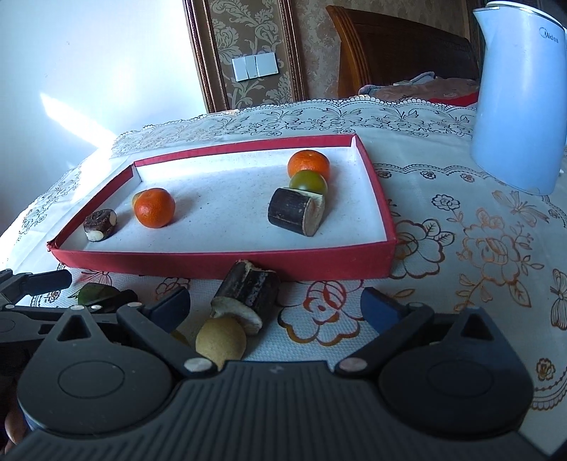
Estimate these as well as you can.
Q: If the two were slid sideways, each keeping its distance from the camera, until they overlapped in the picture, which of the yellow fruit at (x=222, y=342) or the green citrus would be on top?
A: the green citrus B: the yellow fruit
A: B: the yellow fruit
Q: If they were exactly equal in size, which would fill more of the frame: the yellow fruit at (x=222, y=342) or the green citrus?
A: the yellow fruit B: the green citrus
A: A: the yellow fruit
